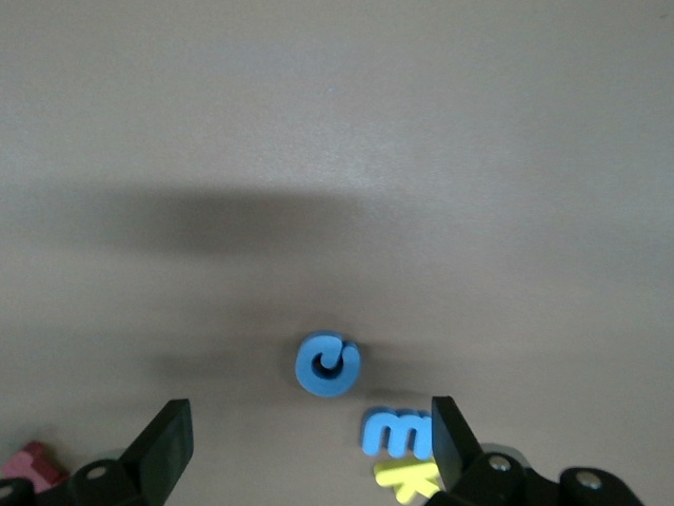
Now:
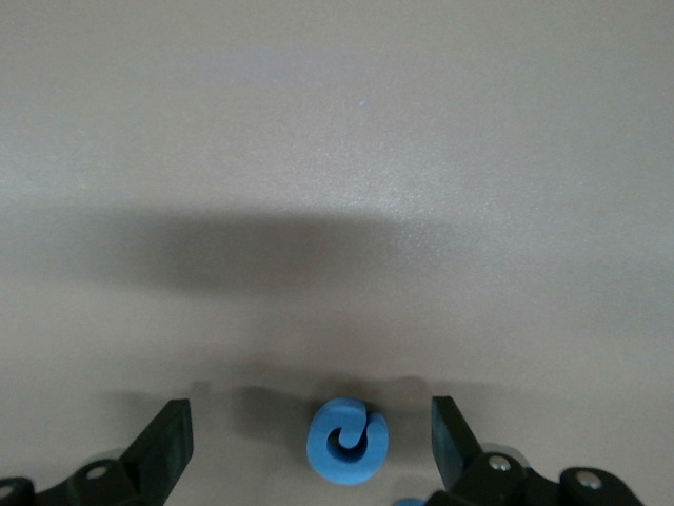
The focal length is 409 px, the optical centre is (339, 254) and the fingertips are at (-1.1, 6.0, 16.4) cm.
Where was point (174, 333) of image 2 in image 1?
[181, 288]
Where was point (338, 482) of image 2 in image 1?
[321, 395]
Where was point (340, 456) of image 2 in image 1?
[322, 375]
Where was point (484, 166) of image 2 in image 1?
[431, 140]
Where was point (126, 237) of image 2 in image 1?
[138, 208]
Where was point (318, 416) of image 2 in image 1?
[304, 344]
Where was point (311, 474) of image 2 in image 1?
[299, 390]
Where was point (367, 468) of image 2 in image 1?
[344, 383]
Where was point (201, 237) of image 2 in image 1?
[201, 206]
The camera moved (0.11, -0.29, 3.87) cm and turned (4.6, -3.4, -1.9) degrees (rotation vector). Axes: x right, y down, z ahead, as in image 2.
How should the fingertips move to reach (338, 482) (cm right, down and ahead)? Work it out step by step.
Same point in image 1: (321, 395)
Lens distortion: small
Corrected for the turn = (321, 395) rotated by (-4.6, 3.4, 1.9) degrees = (340, 432)
Disparity in y = 432 - 482 = -50 px
Pixels from centre = 432 - 254 = 178 px
Depth = (focal length * move down - pixels from centre * move ahead) / disparity = (409 * (-0.29) - 178 * 3.87) / (-50) = (-118.61 - 688.86) / (-50) = -807.47 / (-50) = 16.1 cm
Right of the camera = (x - centre x) * depth / focal length = (338 - 339) * 16.1 / 409 = 0.0 cm
Down from the camera = (y - centre y) * depth / focal length = (482 - 254) * 16.1 / 409 = 9.0 cm
Offset = (right, down, depth) - fingertips = (0.0, 9.0, 16.1) - (-1.1, 6.0, 16.4) = (1.1, 3.0, -0.3) cm
Between the fingers? no
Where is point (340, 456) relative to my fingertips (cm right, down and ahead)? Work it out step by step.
Same point in image 1: (322, 375)
Lens distortion: small
Corrected for the turn = (322, 375) rotated by (-4.6, 3.4, 1.9) degrees = (341, 411)
Disparity in y = 411 - 456 = -45 px
Pixels from centre = 411 - 254 = 157 px
Depth = (focal length * move down - pixels from centre * move ahead) / disparity = (409 * (-0.29) - 157 * 3.87) / (-45) = (-118.61 - 607.59) / (-45) = -726.2 / (-45) = 16.1 cm
Right of the camera = (x - centre x) * depth / focal length = (340 - 339) * 16.1 / 409 = 0.0 cm
Down from the camera = (y - centre y) * depth / focal length = (456 - 254) * 16.1 / 409 = 8.0 cm
Offset = (right, down, depth) - fingertips = (0.0, 8.0, 16.1) - (-1.1, 6.0, 16.4) = (1.1, 2.0, -0.3) cm
Between the fingers? no
